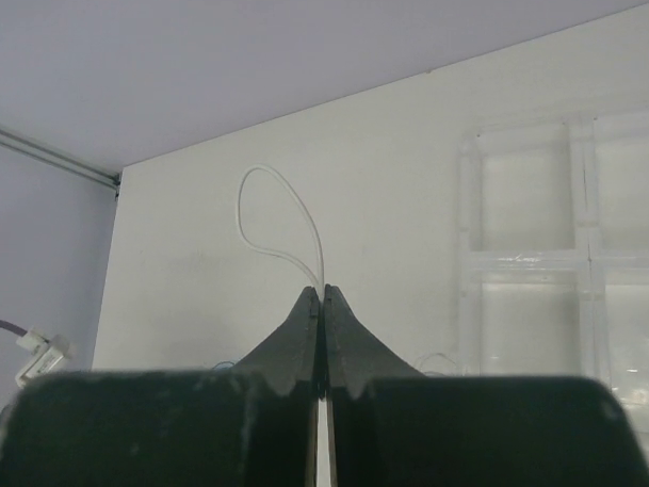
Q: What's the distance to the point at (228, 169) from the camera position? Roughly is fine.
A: 30 in
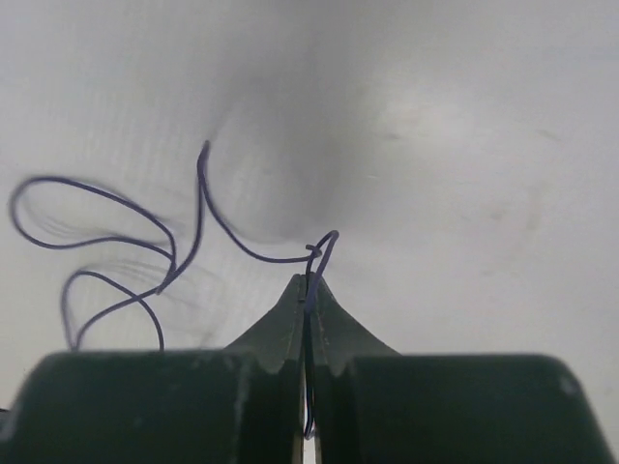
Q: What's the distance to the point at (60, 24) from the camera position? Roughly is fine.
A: 5 in
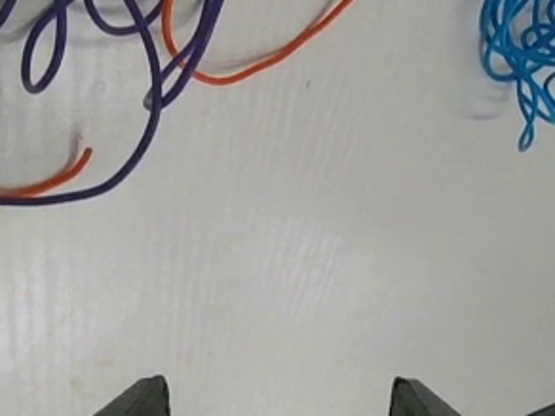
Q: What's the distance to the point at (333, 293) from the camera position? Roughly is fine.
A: 11 in
